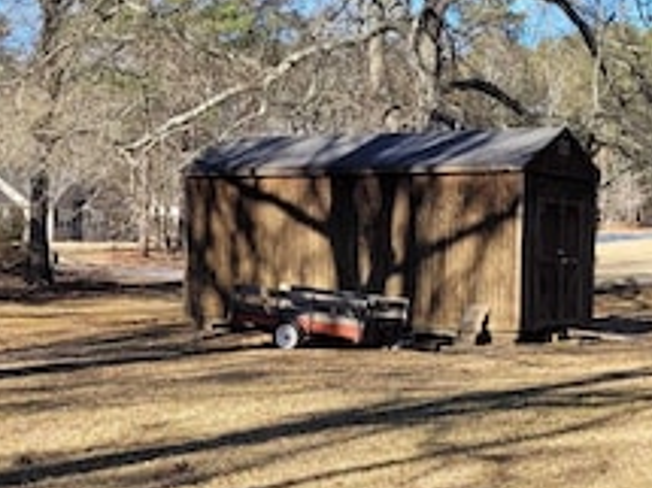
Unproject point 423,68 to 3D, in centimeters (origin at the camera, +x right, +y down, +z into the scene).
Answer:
(159, -290, 2177)

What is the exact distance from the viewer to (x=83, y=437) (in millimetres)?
8548

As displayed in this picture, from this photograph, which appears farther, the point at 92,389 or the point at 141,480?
the point at 92,389

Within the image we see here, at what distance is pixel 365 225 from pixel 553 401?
732cm

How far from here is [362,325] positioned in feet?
50.5

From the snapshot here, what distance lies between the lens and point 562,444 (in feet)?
26.8

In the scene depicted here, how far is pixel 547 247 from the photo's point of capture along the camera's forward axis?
55.9 feet

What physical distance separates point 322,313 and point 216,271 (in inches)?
134

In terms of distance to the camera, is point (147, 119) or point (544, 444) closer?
point (544, 444)

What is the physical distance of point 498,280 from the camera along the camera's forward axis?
16501mm

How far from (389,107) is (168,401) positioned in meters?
12.8

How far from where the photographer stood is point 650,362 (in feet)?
45.5

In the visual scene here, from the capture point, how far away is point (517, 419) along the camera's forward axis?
9.24 meters

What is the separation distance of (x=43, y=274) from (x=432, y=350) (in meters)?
16.7

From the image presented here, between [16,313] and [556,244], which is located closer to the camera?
[556,244]

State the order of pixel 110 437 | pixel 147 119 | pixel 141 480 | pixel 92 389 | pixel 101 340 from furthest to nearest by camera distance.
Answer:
pixel 147 119, pixel 101 340, pixel 92 389, pixel 110 437, pixel 141 480

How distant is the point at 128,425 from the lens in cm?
905

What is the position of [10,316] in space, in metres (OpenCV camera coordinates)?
(-5.21, 1.20, 21.27)

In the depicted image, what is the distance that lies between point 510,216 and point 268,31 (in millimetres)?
8926

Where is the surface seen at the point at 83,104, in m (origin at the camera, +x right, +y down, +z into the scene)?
(-4.70, -2.69, 25.11)

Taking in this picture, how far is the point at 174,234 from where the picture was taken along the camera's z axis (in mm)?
63509

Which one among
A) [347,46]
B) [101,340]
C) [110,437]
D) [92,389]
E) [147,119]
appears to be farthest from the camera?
[147,119]

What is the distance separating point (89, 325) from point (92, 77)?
20.2 ft
